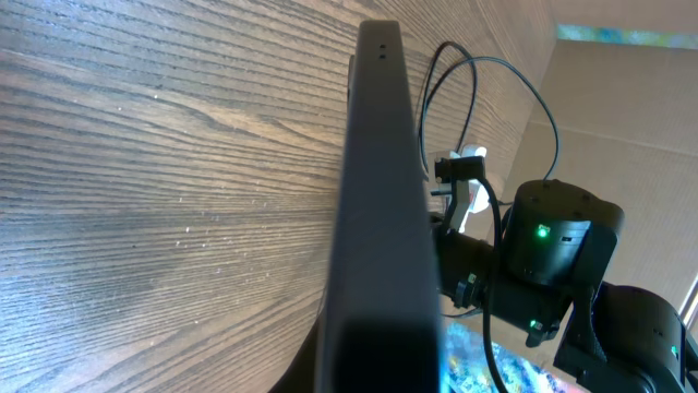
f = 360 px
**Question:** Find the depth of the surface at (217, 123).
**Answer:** 228 millimeters.

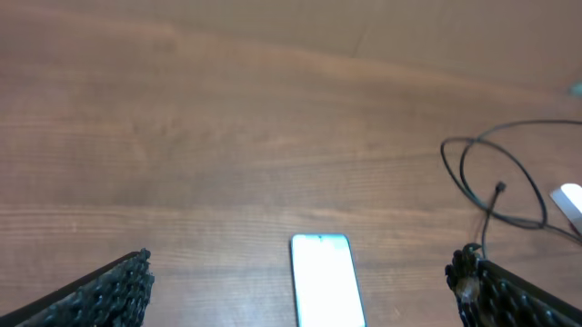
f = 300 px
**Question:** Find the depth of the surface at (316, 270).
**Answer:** 343 millimeters.

